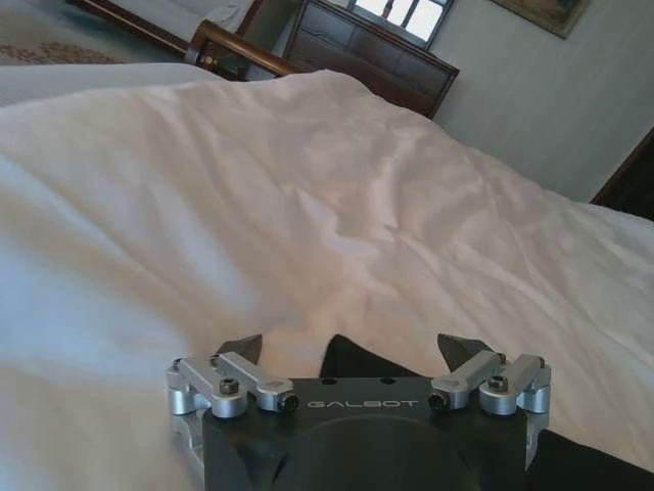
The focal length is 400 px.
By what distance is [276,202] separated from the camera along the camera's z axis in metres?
0.331

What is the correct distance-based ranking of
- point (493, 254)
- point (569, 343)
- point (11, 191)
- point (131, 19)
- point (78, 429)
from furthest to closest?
point (131, 19), point (493, 254), point (569, 343), point (11, 191), point (78, 429)

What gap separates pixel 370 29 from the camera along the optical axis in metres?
2.603

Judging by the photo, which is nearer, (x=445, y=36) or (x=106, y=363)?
(x=106, y=363)

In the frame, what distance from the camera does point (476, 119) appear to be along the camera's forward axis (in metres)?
3.170

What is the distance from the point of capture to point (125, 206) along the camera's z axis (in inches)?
8.23

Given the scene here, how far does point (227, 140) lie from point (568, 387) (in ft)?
1.104

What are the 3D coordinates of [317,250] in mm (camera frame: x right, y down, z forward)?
(-9, -1, 311)

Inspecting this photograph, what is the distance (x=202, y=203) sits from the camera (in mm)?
256

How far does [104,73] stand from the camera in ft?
3.088

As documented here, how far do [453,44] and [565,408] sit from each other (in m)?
3.256

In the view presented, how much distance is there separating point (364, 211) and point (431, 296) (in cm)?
14.4

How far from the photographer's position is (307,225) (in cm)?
33.4

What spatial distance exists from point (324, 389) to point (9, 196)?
6.14 inches

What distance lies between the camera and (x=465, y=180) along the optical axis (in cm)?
74.6

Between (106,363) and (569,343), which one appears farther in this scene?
(569,343)

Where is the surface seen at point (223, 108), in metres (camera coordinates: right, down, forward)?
(-0.112, -0.150, 0.425)

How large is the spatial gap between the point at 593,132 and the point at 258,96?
133.42 inches

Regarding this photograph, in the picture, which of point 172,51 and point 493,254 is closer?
point 493,254

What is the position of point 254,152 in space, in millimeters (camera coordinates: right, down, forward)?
(-72, -94, 388)

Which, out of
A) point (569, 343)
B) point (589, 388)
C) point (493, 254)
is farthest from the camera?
point (493, 254)

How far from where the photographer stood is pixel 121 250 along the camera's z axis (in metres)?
0.189

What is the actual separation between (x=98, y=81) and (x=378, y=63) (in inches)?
85.56
